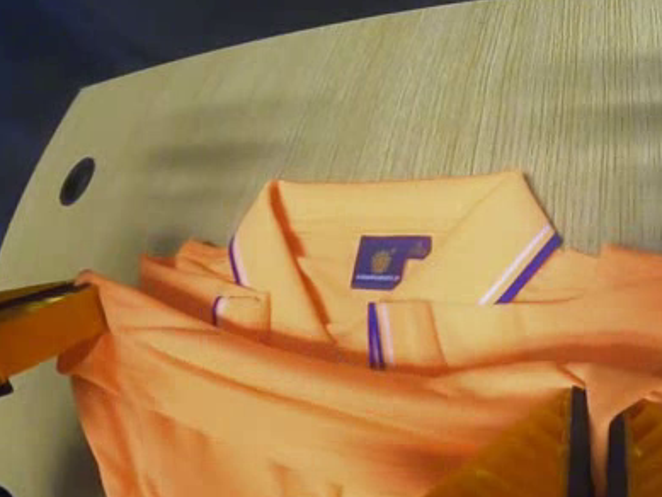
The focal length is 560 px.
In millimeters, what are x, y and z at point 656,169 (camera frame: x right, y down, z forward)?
(139, -38, 203)

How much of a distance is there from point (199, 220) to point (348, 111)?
0.12 metres

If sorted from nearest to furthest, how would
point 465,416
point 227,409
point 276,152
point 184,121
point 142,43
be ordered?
point 465,416 → point 227,409 → point 276,152 → point 184,121 → point 142,43

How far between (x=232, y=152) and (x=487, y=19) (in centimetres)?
19.4

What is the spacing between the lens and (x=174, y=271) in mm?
322

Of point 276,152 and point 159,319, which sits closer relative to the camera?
point 159,319

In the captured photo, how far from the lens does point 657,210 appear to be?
19.6 centimetres

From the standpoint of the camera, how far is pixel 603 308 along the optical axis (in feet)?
0.62

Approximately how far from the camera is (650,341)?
0.569 feet

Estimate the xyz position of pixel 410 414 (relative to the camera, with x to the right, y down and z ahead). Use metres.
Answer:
(0.024, 0.068, 0.192)

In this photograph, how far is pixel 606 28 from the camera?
0.25m

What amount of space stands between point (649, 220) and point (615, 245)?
0.068 ft

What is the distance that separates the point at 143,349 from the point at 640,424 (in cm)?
23.6

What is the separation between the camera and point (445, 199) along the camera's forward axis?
24.7 cm

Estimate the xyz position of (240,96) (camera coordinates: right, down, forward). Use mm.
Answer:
(-74, -120, 393)

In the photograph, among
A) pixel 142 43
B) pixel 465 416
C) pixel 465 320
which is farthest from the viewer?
pixel 142 43

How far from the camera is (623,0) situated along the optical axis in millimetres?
255

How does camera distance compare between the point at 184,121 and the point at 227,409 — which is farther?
the point at 184,121

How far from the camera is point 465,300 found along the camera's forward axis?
218mm

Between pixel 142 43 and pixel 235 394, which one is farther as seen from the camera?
pixel 142 43

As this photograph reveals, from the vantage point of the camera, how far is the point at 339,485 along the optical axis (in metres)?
0.21

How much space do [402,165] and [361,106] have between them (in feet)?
0.21

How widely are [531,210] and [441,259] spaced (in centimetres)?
4.6
